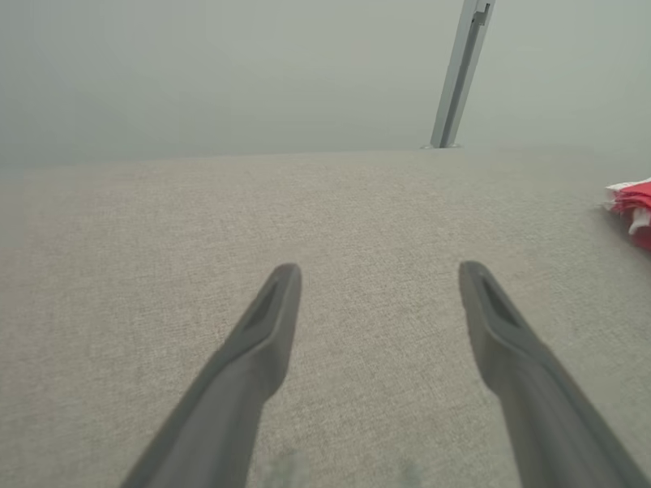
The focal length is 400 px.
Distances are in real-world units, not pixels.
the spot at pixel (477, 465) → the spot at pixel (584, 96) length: 100.9 centimetres
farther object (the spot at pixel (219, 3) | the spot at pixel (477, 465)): the spot at pixel (219, 3)
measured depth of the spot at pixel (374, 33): 65.2 centimetres
